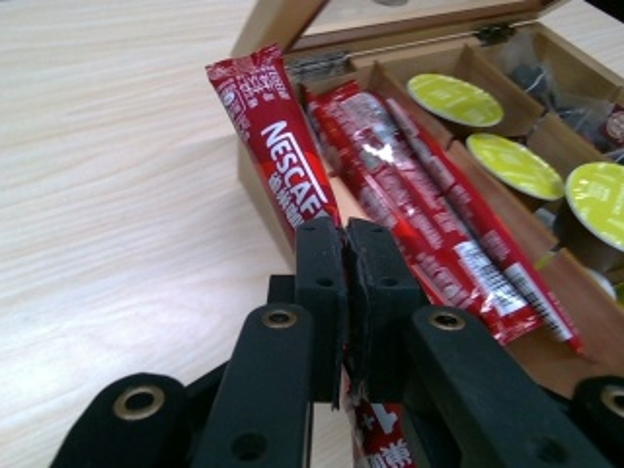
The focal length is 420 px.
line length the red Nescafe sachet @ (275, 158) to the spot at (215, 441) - 97 mm.
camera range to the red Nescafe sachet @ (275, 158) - 132 mm.
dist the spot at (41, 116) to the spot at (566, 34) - 514 mm.
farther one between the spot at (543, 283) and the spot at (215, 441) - The spot at (543, 283).
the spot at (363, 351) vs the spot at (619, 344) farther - The spot at (619, 344).
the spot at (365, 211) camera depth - 187 mm.
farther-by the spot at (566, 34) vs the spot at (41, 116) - 175 mm.
